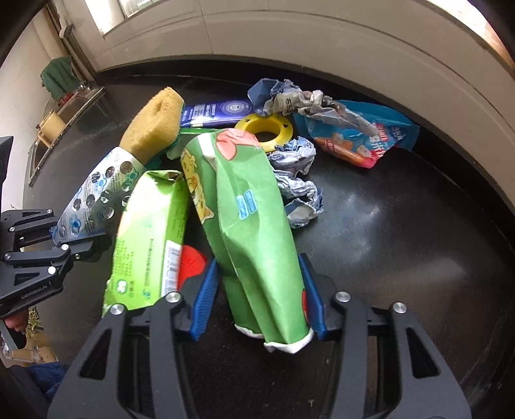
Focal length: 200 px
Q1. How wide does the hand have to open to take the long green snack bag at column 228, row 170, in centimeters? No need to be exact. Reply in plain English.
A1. The breadth of the long green snack bag at column 228, row 170 is about 4 centimeters.

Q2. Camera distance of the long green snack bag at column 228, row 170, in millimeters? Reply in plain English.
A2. The estimated depth of the long green snack bag at column 228, row 170 from the camera is 107 millimeters.

